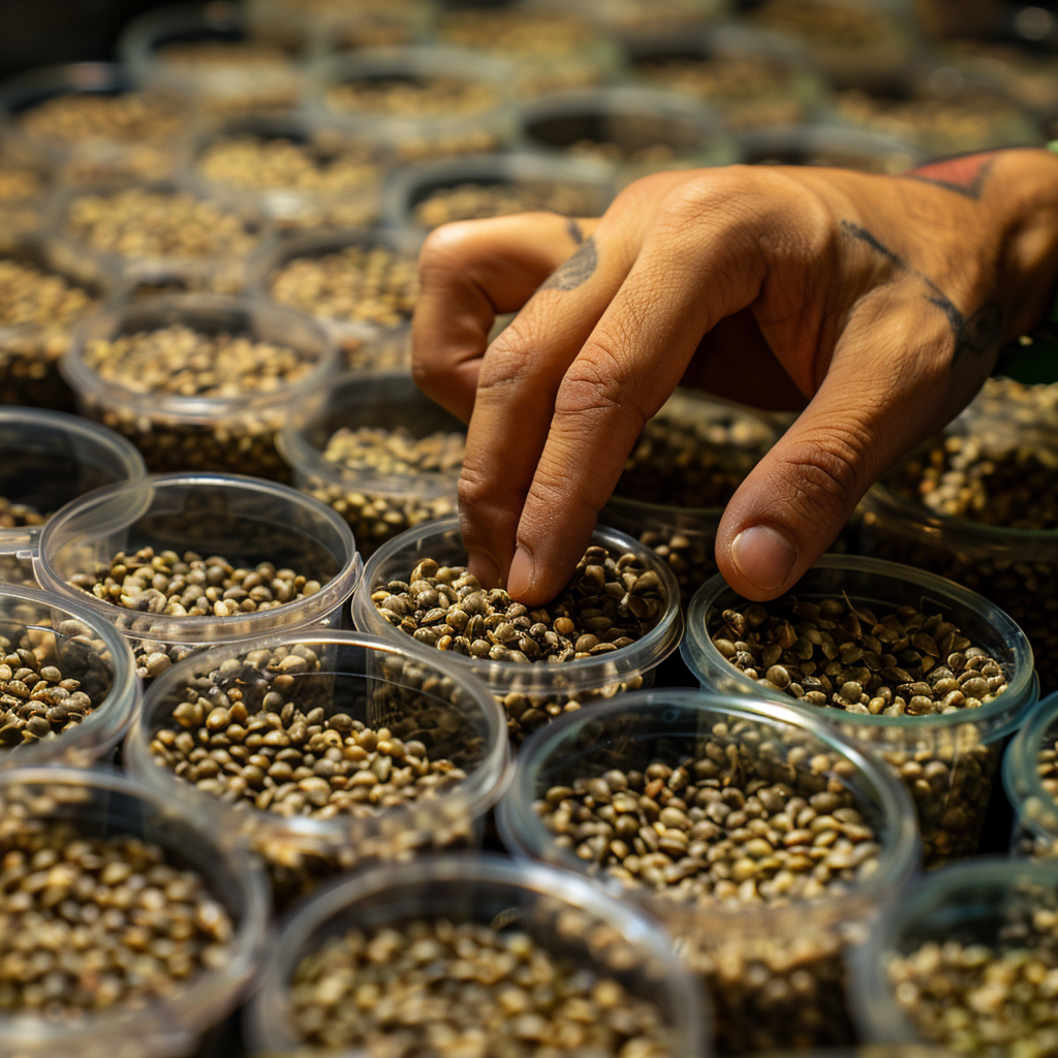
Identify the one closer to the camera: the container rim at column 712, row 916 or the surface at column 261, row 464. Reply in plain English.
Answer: The container rim at column 712, row 916 is closer to the camera.
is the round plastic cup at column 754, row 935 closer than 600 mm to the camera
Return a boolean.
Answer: True
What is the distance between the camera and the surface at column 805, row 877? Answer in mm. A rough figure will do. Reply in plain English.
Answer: Around 326 mm.
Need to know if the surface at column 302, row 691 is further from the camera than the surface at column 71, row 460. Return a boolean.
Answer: False
